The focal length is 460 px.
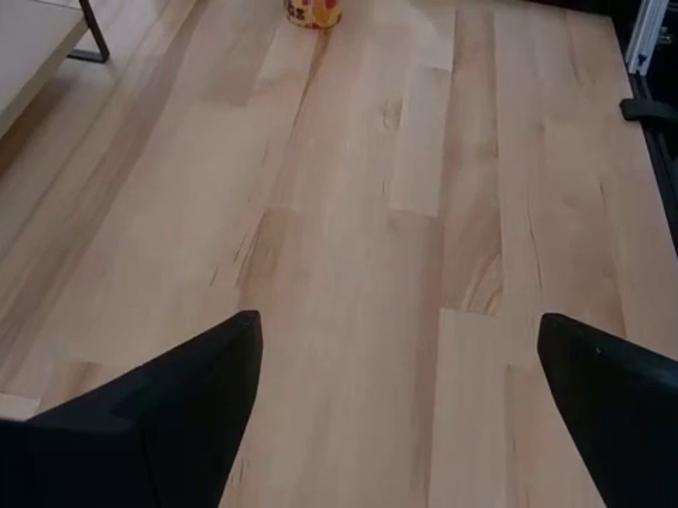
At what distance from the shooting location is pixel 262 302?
1.043 feet

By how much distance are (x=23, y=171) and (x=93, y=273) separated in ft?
0.372

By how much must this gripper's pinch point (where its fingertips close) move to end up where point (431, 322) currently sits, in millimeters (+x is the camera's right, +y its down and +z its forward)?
(48, 28, 210)

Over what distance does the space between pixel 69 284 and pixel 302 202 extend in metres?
0.171

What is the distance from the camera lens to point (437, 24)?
50.8cm

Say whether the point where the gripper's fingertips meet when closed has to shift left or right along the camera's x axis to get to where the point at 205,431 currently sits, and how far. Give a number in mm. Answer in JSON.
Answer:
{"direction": "left", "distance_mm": 40}

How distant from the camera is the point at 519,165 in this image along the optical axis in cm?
40.3

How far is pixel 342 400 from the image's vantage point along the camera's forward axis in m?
0.287

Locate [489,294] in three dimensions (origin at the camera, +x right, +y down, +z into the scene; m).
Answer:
(0.112, 0.030, 0.332)

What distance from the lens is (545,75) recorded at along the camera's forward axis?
47.6 cm

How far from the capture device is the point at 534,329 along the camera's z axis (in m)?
0.320

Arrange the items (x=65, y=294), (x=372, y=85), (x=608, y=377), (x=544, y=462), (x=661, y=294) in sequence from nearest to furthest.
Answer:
(x=608, y=377)
(x=544, y=462)
(x=65, y=294)
(x=661, y=294)
(x=372, y=85)

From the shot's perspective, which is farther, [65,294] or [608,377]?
[65,294]

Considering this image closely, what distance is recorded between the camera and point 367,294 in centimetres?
32.6

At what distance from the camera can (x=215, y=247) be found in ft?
1.111

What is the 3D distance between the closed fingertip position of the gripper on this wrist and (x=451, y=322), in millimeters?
221

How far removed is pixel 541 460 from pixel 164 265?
28.1 centimetres

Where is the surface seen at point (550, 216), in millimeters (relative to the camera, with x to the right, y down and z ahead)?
(178, -32, 375)

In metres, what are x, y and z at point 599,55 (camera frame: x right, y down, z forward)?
(0.298, -0.228, 0.504)

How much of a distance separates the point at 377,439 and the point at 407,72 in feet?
1.157

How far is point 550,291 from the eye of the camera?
1.106ft

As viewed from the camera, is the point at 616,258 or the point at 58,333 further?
the point at 616,258

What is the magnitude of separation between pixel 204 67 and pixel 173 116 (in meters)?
0.071

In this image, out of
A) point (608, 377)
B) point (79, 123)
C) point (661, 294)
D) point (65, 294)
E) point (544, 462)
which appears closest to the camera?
point (608, 377)

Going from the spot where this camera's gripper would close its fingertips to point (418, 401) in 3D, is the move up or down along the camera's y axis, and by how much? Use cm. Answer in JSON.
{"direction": "down", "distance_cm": 7.4}

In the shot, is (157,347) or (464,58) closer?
(157,347)

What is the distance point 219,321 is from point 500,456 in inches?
7.86
